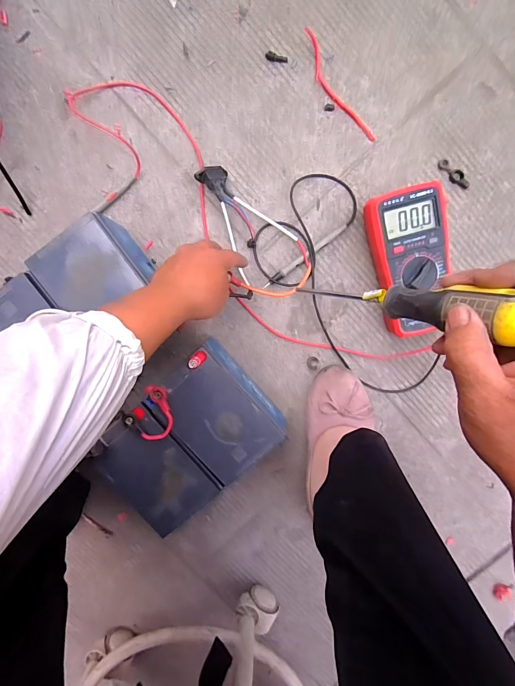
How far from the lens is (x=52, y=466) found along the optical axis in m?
0.19

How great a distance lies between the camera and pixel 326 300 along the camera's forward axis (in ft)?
1.62

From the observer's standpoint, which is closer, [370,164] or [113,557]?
[370,164]

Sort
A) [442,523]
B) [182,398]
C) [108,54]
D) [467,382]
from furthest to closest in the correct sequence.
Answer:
[442,523], [108,54], [182,398], [467,382]

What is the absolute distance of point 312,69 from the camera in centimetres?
45.4

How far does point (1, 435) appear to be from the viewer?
0.564 feet

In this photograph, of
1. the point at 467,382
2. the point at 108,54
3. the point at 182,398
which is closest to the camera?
the point at 467,382

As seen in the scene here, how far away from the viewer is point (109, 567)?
1.773 ft

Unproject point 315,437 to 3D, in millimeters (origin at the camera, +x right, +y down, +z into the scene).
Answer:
(79, 130, 471)

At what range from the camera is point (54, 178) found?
469 mm

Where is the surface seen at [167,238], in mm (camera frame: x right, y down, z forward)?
(-125, -145, 480)

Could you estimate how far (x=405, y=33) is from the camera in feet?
1.48

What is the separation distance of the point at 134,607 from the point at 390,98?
0.85 m

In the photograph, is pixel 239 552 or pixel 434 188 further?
pixel 239 552

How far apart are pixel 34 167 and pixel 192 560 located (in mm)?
617

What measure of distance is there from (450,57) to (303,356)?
1.457 ft

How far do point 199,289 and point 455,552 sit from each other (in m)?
0.56

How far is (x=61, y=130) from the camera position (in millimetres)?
461

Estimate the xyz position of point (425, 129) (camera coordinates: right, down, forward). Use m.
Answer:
(0.228, -0.290, 0.467)

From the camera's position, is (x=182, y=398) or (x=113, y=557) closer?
(x=182, y=398)

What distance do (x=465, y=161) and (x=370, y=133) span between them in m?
0.14

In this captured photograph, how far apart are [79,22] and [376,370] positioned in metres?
0.61

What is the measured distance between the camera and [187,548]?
1.752ft
